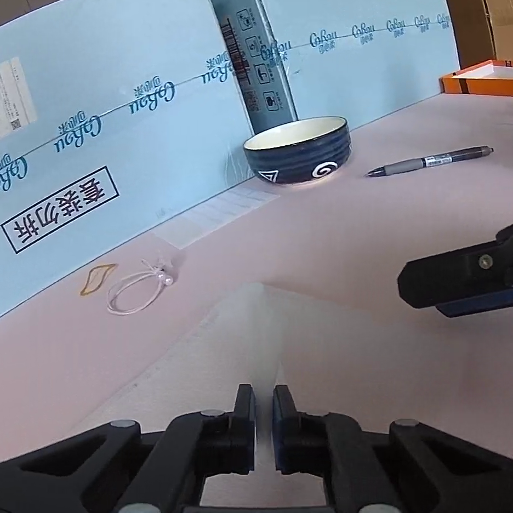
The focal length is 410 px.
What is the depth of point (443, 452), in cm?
8.2
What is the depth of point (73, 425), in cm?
21.8
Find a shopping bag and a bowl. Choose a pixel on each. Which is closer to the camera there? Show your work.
Shopping bag: at (214, 346), depth ≈ 23.9 cm
Bowl: at (297, 150), depth ≈ 37.3 cm
Compare the depths: 23.9 < 37.3
Closer: shopping bag
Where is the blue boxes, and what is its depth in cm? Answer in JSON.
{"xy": [38, 160], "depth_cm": 35.9}
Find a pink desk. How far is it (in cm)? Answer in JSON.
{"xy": [422, 379], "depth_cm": 17.6}
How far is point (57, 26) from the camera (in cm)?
31.0
